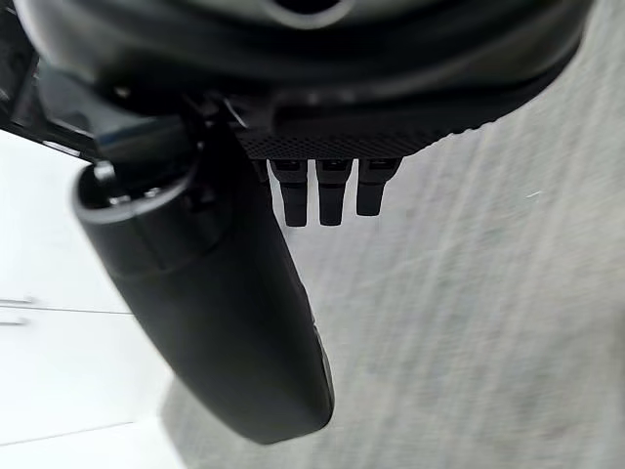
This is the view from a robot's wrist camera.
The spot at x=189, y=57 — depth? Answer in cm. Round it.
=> 4 cm
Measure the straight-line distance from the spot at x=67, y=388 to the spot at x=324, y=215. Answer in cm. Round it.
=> 107 cm
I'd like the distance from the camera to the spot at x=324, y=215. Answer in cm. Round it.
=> 17 cm
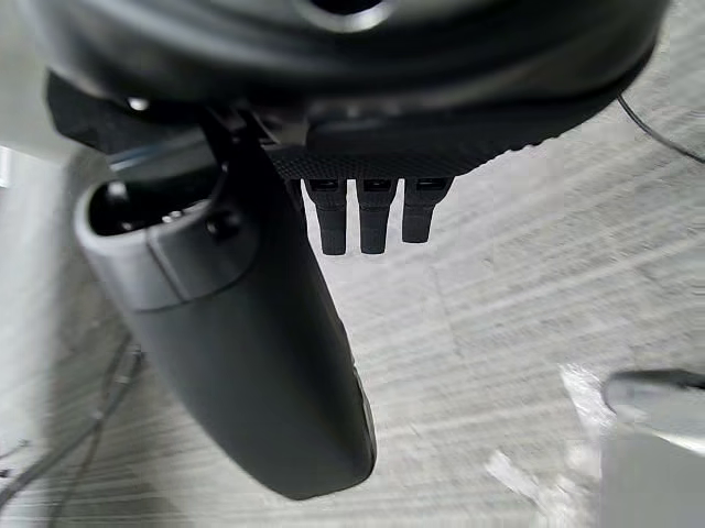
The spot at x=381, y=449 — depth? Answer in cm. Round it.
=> 67 cm
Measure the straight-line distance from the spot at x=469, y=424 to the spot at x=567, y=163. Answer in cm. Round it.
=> 49 cm
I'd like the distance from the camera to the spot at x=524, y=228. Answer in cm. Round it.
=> 60 cm
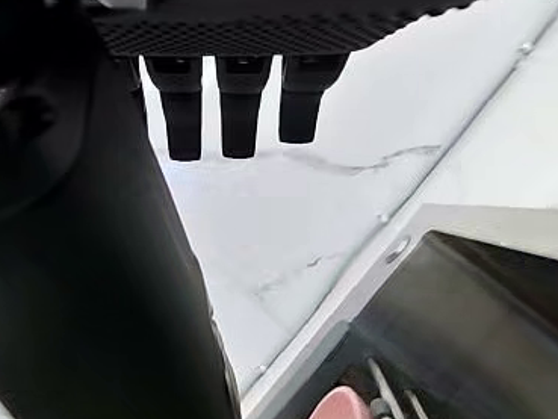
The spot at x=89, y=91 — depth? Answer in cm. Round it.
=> 5 cm
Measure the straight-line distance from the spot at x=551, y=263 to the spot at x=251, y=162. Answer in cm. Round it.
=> 34 cm
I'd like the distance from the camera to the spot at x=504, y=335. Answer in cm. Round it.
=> 31 cm
